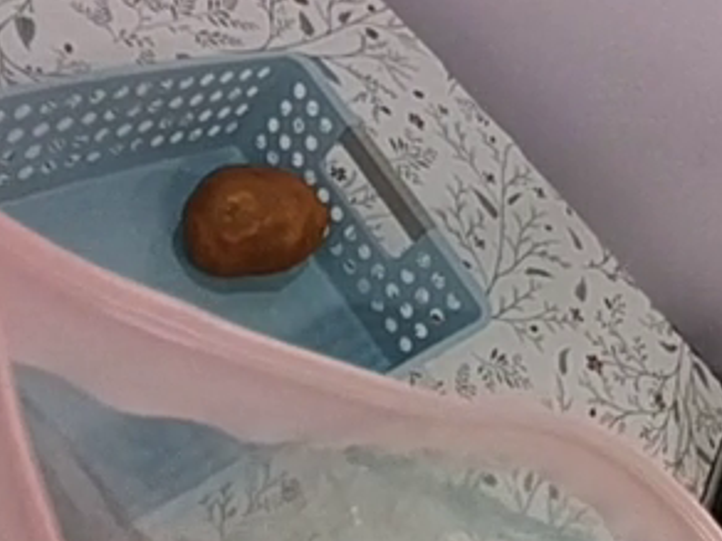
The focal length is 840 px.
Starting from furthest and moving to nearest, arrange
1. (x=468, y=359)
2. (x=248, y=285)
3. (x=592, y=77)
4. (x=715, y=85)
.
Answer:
1. (x=592, y=77)
2. (x=715, y=85)
3. (x=468, y=359)
4. (x=248, y=285)

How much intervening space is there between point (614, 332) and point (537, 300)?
8.9 centimetres

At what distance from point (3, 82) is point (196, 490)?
0.27 meters

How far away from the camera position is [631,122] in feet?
2.54

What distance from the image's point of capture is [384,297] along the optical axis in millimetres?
508

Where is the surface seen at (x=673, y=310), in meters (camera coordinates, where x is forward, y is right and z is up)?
(0.822, 0.319, -0.037)

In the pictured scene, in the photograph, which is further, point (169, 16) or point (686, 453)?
point (686, 453)

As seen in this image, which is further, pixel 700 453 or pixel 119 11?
pixel 700 453

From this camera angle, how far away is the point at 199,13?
62.3cm

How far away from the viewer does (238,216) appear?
1.505 feet

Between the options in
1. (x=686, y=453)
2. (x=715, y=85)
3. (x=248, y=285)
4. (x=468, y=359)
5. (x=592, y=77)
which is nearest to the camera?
(x=248, y=285)

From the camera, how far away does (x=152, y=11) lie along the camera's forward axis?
0.59 meters

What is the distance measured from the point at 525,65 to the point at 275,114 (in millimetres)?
367

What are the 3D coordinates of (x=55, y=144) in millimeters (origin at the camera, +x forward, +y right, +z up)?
(425, -161, 68)

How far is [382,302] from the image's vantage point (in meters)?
0.51

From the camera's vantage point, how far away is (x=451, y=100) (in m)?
0.76

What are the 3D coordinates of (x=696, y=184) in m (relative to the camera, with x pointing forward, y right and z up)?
(0.761, 0.317, 0.088)

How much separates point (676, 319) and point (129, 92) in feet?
2.00

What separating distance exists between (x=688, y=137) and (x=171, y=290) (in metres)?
0.52

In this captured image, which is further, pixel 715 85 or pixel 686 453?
pixel 715 85

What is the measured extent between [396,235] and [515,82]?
0.33 m

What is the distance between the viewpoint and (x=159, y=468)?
394 millimetres

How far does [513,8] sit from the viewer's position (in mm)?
794
